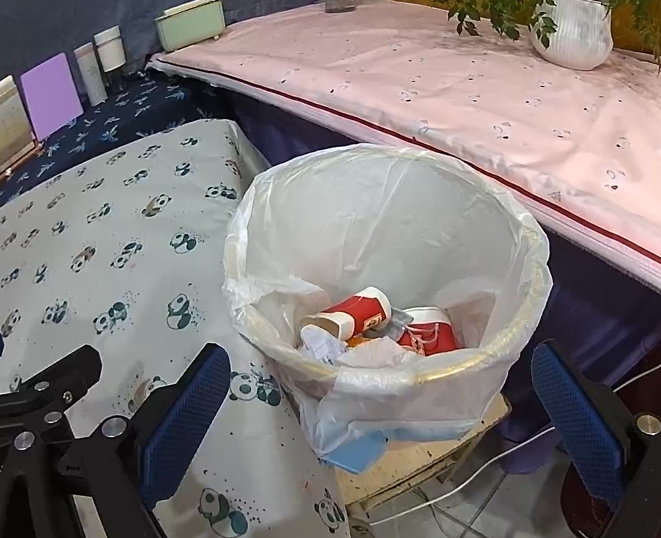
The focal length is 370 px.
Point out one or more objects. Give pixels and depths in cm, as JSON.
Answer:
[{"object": "pink-covered table", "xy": [529, 120], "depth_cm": 34.8}, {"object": "lined bin", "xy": [389, 261], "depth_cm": 44.6}]

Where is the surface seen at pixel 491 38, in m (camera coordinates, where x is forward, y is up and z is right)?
(0.598, 0.464, 0.311)

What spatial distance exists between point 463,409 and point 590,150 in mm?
277

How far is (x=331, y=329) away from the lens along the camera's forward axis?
0.356 meters

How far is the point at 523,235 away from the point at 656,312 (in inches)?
11.91

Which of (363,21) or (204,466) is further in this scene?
(363,21)

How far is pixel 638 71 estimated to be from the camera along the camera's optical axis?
47.6 cm

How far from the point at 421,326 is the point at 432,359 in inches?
8.40

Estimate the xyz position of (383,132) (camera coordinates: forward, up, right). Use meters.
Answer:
(0.374, 0.143, 0.054)

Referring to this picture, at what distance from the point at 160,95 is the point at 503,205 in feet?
2.765

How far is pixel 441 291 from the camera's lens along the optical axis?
42.9cm

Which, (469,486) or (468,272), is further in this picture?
(469,486)

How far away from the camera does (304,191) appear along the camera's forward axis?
1.188 ft

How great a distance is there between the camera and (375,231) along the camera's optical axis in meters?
0.419

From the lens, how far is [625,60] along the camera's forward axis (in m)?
0.515

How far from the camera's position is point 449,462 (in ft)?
1.921

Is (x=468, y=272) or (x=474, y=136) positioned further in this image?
(x=468, y=272)

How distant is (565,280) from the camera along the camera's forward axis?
46.1 centimetres
